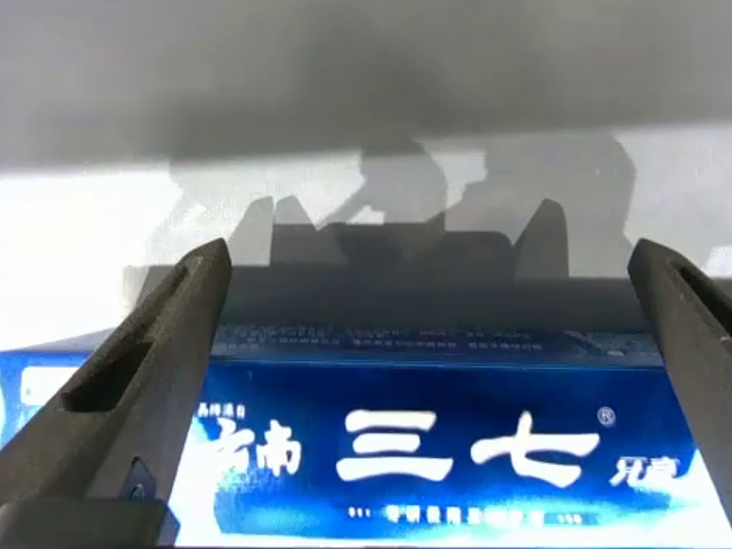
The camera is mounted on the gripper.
If I'm looking through this camera, how far away is the point at (485,150) in millimeters? Answer in JSON.
=> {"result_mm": 164}
Tell me the distance from the viewpoint to the point at (618,49). Report lengths in millimeters. Answer in JSON.
=> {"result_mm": 159}
Camera distance of the point at (606,188) in millimeters? Answer in JSON.
=> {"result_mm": 160}
How far is the point at (462,208) from where the picture was taken in millimeters? Answer in JSON.
=> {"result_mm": 165}
